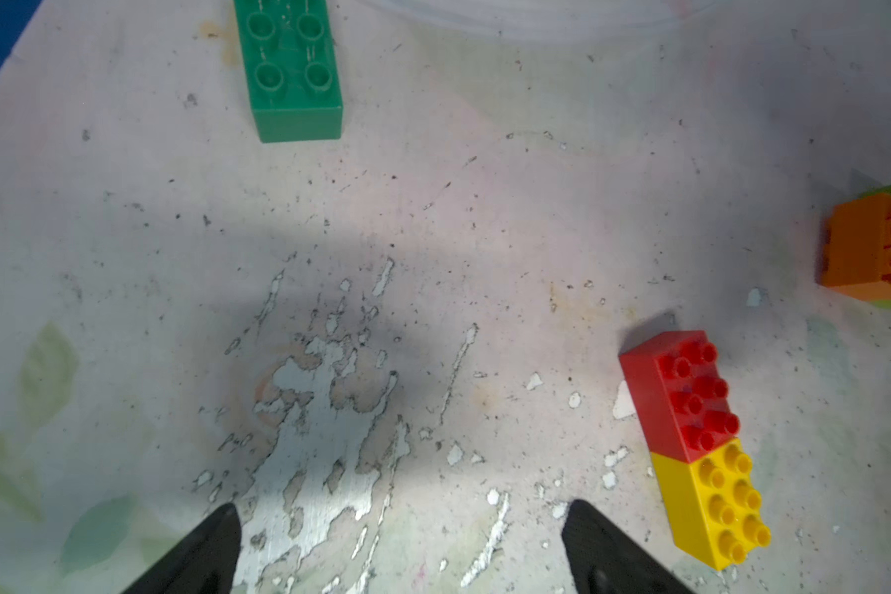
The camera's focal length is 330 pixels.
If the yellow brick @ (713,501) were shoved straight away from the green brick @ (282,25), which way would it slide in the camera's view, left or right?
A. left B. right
B.

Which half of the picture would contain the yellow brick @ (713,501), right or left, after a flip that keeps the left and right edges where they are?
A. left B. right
B.

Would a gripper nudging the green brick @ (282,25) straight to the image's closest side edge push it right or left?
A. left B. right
A.

